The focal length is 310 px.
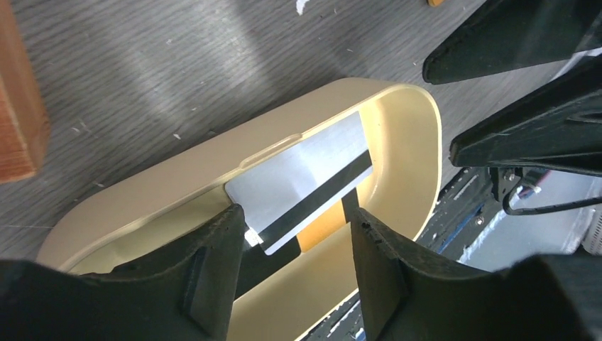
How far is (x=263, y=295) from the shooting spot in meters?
0.17

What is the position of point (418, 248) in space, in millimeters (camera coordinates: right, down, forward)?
(34, 22, 88)

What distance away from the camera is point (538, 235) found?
0.50 meters

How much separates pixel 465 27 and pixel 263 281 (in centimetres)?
16.0

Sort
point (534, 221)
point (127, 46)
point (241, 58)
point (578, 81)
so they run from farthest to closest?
point (534, 221) > point (241, 58) > point (127, 46) > point (578, 81)

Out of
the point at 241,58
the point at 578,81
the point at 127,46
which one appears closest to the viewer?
the point at 578,81

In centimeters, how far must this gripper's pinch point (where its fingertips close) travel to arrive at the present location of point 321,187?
3.3

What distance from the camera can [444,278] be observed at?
5.1 centimetres

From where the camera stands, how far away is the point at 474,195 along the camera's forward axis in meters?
0.31

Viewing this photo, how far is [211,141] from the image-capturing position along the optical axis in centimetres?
12.6

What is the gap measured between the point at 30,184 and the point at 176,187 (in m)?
0.06

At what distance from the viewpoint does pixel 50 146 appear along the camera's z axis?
106mm

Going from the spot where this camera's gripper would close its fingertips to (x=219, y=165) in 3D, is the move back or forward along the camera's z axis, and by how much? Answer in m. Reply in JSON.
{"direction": "back", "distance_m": 0.044}

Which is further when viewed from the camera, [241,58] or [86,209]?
[241,58]

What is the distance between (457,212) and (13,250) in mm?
322

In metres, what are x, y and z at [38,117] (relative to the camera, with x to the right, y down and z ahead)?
(-0.074, -0.016, 0.086)

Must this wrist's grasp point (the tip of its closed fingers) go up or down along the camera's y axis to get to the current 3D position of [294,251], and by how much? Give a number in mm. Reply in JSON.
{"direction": "down", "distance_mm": 29}

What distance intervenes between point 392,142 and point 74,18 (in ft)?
0.53

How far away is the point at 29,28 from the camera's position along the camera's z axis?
0.306 ft

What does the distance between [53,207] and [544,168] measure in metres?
0.18

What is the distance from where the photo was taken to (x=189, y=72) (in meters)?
0.12

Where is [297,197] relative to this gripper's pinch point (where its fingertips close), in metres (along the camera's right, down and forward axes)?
(0.001, -0.004, 0.020)

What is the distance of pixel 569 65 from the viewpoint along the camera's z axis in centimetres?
33.1

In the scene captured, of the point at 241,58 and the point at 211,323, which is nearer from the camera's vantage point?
the point at 211,323

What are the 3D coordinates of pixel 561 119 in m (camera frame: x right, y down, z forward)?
(0.080, -0.016, 0.093)

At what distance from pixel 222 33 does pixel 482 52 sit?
112mm

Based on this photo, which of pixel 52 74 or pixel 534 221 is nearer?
pixel 52 74
